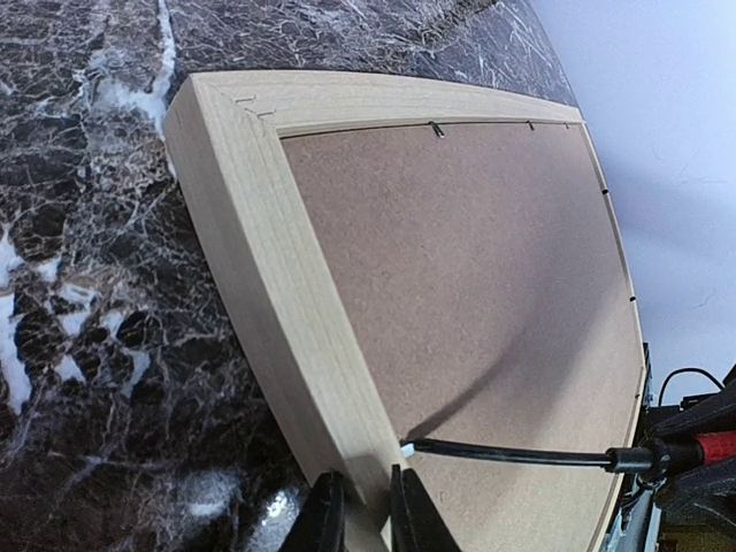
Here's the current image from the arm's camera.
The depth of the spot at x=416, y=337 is 5 inches.
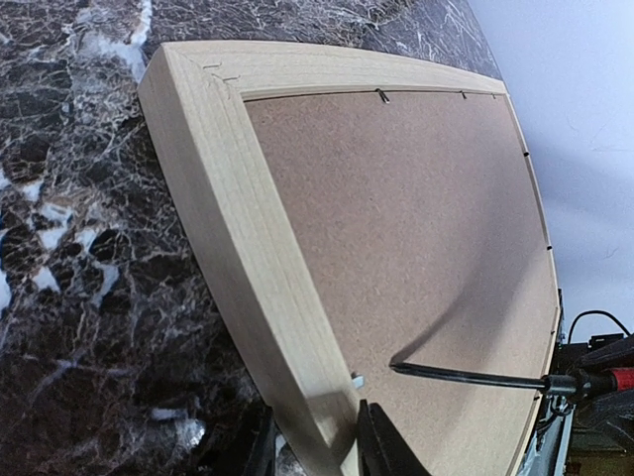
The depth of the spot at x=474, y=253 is 8 inches.
